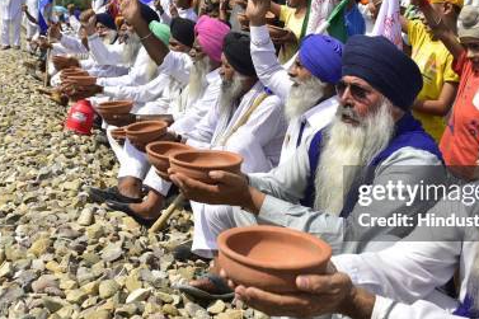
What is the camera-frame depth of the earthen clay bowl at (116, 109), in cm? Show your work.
Opposite edges: (97, 111), (132, 104)
Actual size across the view ≈ 28.6 cm
Size in pixels = √((132 − 97)² + (111 − 104)²) = 36 px
Focal length ≈ 580 px
Distance = focal length × actual size / size in pixels = 580 × 28.6 / 36 = 460.8 cm
